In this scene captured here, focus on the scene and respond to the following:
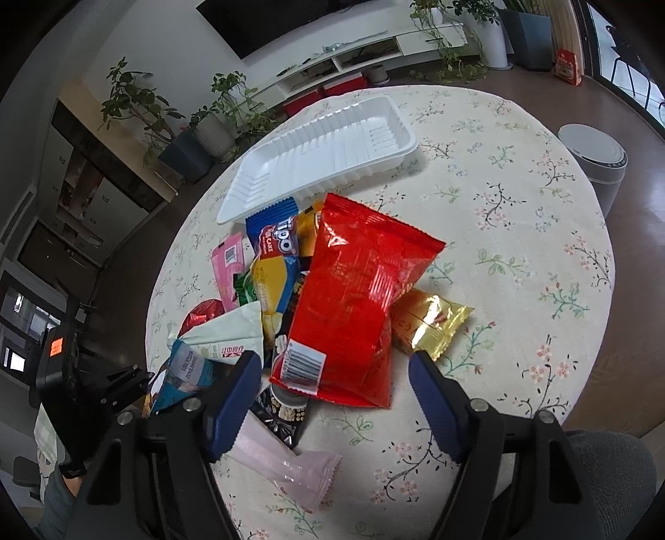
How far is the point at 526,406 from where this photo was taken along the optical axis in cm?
10.9

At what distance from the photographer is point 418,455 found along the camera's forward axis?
0.126 metres

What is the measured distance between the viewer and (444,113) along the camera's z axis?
0.898ft

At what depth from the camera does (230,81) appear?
55.86 inches

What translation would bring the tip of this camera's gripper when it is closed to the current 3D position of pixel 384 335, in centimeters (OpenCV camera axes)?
(2.7, -1.1, 0.8)

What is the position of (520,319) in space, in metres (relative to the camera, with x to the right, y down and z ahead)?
(0.125, 0.021, 0.136)

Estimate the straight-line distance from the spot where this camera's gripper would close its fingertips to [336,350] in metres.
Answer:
0.005

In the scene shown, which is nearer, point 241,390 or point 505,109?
point 241,390

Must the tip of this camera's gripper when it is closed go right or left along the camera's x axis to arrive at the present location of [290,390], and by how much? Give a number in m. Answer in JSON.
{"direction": "left", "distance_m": 0.027}

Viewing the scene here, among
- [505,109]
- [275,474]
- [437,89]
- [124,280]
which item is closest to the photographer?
[275,474]

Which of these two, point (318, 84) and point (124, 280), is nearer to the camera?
point (318, 84)

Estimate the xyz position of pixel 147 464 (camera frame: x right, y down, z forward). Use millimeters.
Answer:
(-54, 51, 45)

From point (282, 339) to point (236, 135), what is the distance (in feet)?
8.071

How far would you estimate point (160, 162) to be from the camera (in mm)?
2109

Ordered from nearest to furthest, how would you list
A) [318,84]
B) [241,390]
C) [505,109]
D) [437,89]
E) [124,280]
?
[241,390] < [505,109] < [437,89] < [318,84] < [124,280]

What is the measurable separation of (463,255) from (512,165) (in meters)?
0.131

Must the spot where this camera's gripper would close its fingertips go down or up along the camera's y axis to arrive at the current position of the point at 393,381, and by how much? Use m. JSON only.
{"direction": "down", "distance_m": 0.025}

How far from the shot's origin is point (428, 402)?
3.44 inches

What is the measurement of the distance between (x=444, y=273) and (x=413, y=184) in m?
0.111

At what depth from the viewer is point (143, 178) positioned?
2.130 metres

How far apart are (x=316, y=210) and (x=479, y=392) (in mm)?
199

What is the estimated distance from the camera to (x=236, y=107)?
1.579 meters

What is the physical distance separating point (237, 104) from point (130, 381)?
2197mm

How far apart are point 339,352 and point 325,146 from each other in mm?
335

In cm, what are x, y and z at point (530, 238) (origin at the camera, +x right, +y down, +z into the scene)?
(15.7, -4.0, 15.5)

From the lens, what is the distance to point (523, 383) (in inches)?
4.58

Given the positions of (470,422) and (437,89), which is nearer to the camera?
(470,422)
